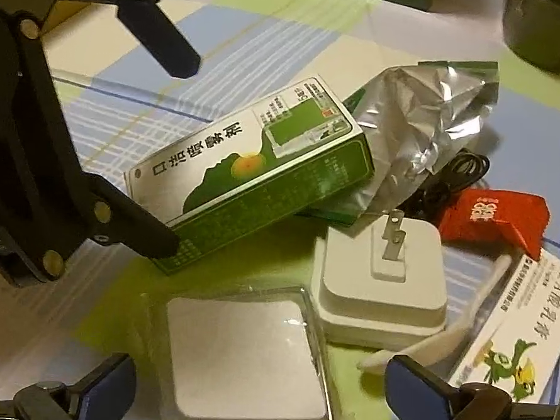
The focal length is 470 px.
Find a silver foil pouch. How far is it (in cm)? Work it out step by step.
Pixel: (425, 122)
Opposite edges: (358, 90), (432, 174)
Size in pixels = sqrt((432 - 358)**2 + (174 - 90)**2) = 112 px
Physical size ~ 6.4 cm
Depth = focal length * physical size / size in pixels = 470 * 6.4 / 112 = 26.9 cm
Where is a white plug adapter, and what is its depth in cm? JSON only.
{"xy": [381, 286], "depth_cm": 19.7}
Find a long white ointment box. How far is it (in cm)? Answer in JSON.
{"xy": [513, 342], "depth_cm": 18.2}
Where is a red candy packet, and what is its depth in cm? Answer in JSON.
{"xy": [498, 217], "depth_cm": 22.4}
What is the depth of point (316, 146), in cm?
20.4
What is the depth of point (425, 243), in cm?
21.3
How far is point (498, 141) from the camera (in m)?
0.309
